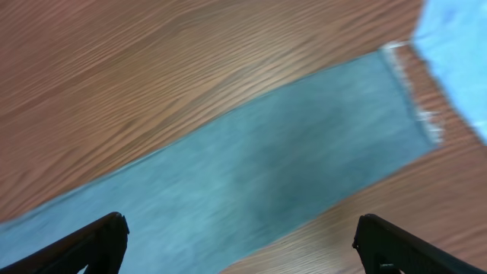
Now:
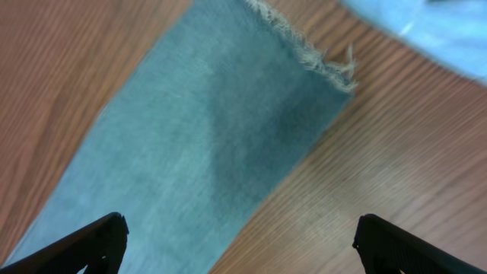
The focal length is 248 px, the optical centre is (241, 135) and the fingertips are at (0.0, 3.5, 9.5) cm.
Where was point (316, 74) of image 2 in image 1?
[422, 125]
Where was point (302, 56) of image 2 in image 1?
[417, 112]
